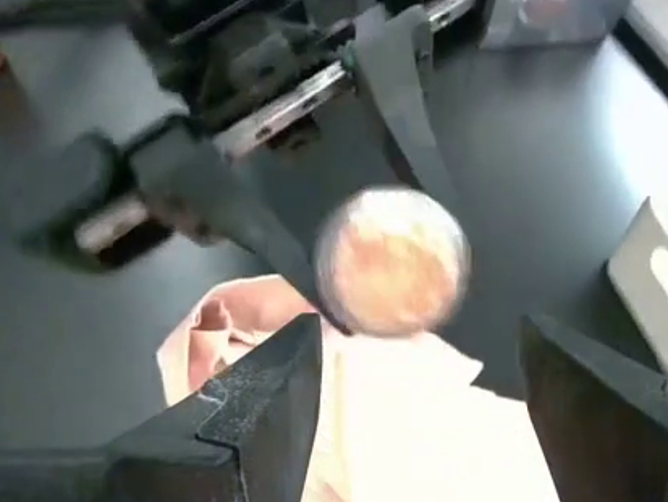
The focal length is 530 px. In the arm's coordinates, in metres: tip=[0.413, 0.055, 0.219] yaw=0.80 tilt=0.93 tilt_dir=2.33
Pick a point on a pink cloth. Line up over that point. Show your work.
Pink cloth: at (429, 475)
Going straight down, the gripper lands at: (378, 488)
Gap right in the picture ≈ 0.029 m
Gap up in the picture ≈ 0.010 m
Picture right, in the arm's axes = (cos(yaw), sin(yaw)) = (cos(0.80), sin(0.80)) = (0.697, 0.717)
Picture up, in the arm's axes = (-sin(yaw), cos(yaw)) = (-0.717, 0.697)
Move = gap right · picture right + gap up · picture up = 0.029 · (0.697, 0.717) + 0.010 · (-0.717, 0.697) = (0.013, 0.028) m
Goal = tip + move = (0.413, 0.055) + (0.013, 0.028) = (0.426, 0.083) m
Distance to move = √(0.013² + 0.028²) = 0.031 m
Lined up to begin with (within 0.02 m)? 0.031 ≥ 0.02, so no
